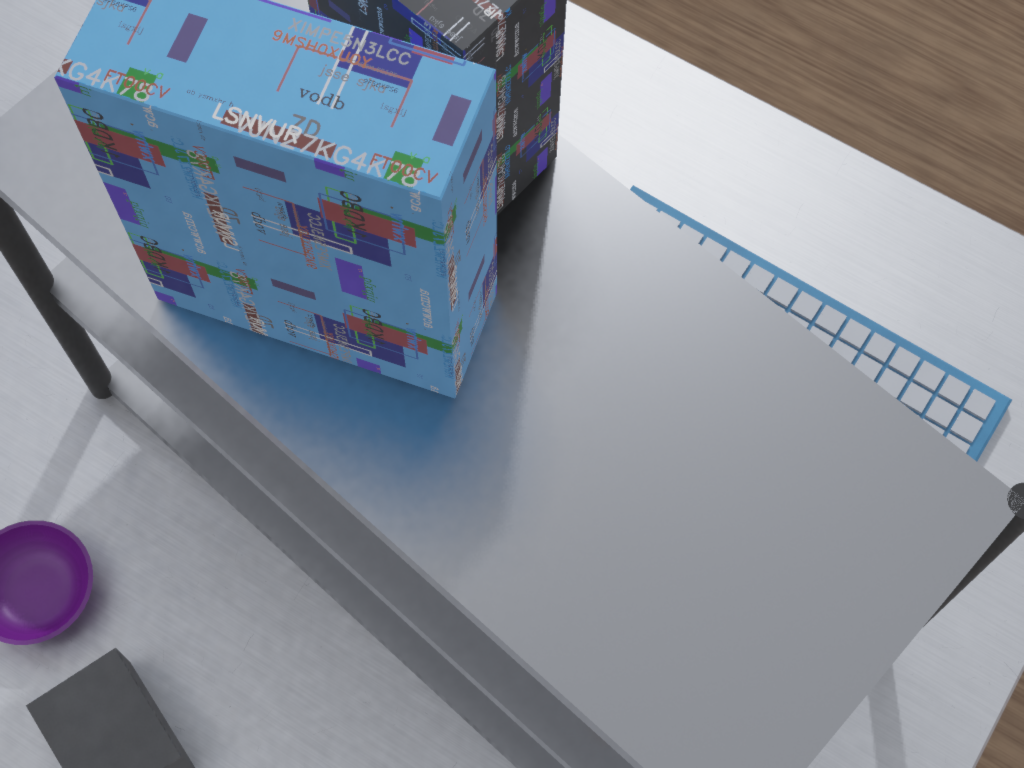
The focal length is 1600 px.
Could you work out the distance between the box at column 297, row 176 and the bowl at column 41, row 581? No need to be exact.
=> 0.54m
Identify whichever of point column 966, row 376 and the box at column 297, row 176 lies farther from the camera.
=> point column 966, row 376
Who's closer to the camera, point column 21, row 630 or point column 718, row 368?
=> point column 718, row 368
I want the depth gap: how far behind point column 629, row 712 is point column 955, row 412? No need to be exact.
=> 0.38m
how far is point column 629, row 712 from point column 355, row 582 in real life
No need to be exact.
=> 0.36m
Is the bowl at column 41, row 581 less than 0.45m from the camera?
=> nope
Tell me the distance from the viewpoint to point column 11, row 719. No need to be exact.
=> 1.01m
